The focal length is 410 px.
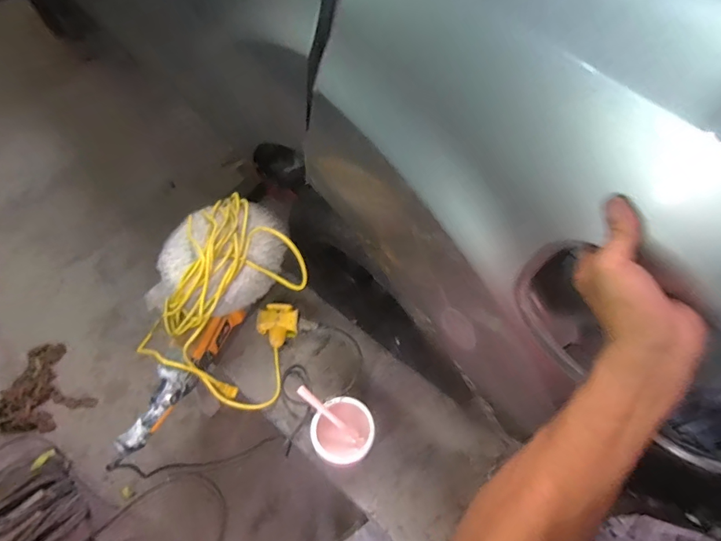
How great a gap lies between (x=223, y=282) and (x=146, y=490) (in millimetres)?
900

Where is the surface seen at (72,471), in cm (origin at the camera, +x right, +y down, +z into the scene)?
(-84.3, 58.9, 120.6)

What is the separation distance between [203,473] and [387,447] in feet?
2.530

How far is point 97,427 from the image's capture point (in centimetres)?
131.3

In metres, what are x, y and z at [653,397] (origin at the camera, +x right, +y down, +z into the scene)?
(0.210, 0.091, 0.295)

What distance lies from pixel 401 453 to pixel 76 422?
114.2 centimetres

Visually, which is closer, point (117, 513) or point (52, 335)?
point (117, 513)

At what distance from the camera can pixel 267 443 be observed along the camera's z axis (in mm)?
1289

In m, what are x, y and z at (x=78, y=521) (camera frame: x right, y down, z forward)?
(-0.760, 0.675, 1.110)

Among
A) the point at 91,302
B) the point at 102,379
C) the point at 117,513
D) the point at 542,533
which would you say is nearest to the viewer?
the point at 542,533

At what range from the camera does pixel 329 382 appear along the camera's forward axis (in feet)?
2.565

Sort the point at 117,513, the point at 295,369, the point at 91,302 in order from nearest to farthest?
1. the point at 295,369
2. the point at 117,513
3. the point at 91,302

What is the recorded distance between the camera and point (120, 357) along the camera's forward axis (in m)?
1.484

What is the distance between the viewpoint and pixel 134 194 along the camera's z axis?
5.637 feet

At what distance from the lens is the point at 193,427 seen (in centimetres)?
134.1

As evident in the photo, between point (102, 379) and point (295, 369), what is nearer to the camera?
point (295, 369)

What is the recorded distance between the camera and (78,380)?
1388 mm

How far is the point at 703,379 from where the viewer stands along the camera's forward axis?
1.838 ft

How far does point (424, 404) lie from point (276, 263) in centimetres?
37.6

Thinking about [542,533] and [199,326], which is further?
[199,326]

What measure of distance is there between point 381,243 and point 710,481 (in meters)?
0.489

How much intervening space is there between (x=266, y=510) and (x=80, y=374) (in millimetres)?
787

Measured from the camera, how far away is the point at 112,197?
1.671m
